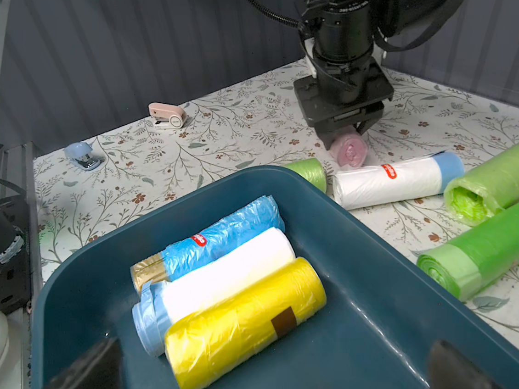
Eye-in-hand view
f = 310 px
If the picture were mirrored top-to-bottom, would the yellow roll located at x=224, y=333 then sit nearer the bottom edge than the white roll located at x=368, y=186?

No.

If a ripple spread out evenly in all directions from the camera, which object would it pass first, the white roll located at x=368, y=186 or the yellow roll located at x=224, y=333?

The yellow roll.

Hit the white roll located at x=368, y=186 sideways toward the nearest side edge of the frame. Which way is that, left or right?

Right.

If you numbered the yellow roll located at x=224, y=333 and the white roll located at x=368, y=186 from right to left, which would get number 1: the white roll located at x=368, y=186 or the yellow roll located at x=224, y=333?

The white roll.

